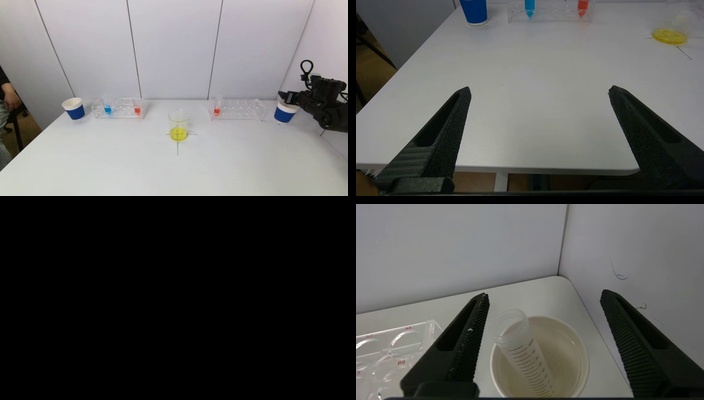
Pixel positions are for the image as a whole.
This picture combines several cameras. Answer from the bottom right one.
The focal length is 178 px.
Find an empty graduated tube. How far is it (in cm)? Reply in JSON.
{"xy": [521, 351], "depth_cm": 14.4}
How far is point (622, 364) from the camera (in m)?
0.220
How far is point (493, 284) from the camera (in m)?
0.323
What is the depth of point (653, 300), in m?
0.147
